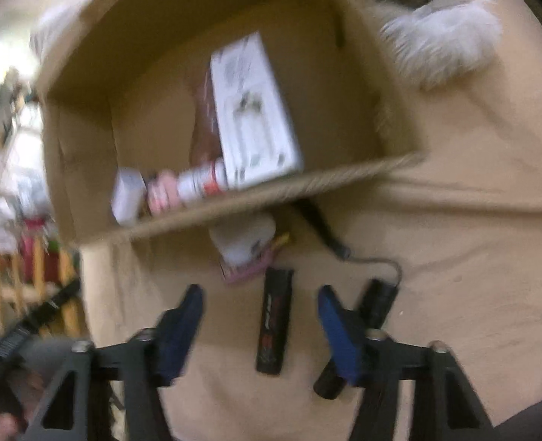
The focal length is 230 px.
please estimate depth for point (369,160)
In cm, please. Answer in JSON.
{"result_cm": 14.6}
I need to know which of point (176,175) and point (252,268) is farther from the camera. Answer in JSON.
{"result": "point (176,175)"}
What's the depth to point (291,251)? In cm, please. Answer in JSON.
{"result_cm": 16.0}
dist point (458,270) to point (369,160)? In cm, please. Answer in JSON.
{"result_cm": 9.6}
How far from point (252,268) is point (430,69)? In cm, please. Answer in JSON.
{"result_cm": 19.6}
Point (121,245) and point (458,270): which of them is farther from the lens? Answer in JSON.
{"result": "point (121,245)"}
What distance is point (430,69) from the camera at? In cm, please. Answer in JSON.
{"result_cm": 10.7}
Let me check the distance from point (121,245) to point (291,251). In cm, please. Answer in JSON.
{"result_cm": 21.3}
